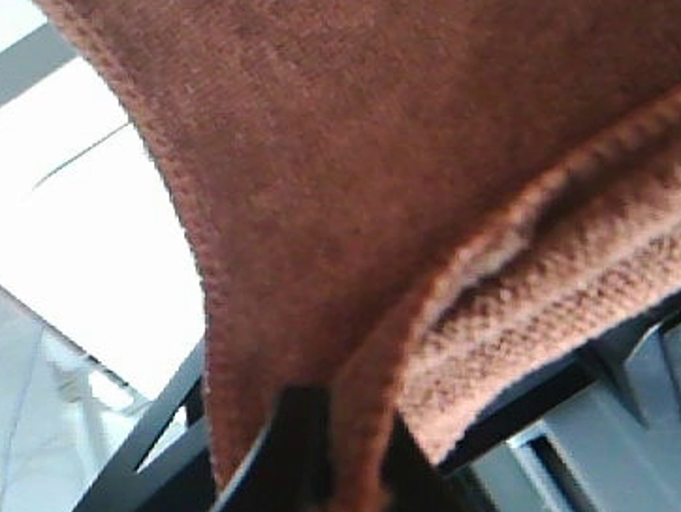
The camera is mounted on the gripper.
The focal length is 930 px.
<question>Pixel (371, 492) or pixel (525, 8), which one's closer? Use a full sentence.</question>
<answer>Between pixel (525, 8) and pixel (371, 492), the one that comes first in depth is pixel (371, 492).</answer>
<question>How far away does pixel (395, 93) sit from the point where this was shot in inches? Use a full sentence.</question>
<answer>The distance from the camera to pixel (395, 93) is 5.3 inches.</answer>
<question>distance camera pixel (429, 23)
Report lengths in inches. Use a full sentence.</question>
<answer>The distance from the camera to pixel (429, 23) is 5.3 inches.</answer>
